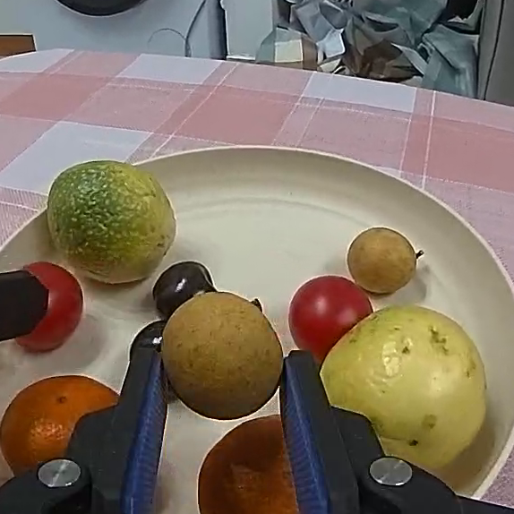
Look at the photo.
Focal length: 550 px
**Question:** In this image, is the green melon-like fruit seen at (107, 216) narrower than 20 mm? True or false?
**Answer:** false

**Question:** Please tell me the depth of the green melon-like fruit seen at (107, 216) as seen from the camera. Use a full sentence.
**Answer:** The depth of the green melon-like fruit seen at (107, 216) is 192 mm.

**Question:** Which is closer to the camera if you compare the yellow-green fruit seen at (406, 369) and the small red tomato seen at (63, 288)? Use a full sentence.
**Answer:** Of the yellow-green fruit seen at (406, 369) and the small red tomato seen at (63, 288), nearest the camera position is the yellow-green fruit.

**Question:** how far is the small red tomato seen at (63, 288) from the cream plate seen at (272, 219) in real life
Use a full sentence.
**Answer:** The cream plate seen at (272, 219) and the small red tomato seen at (63, 288) are 96 mm apart.

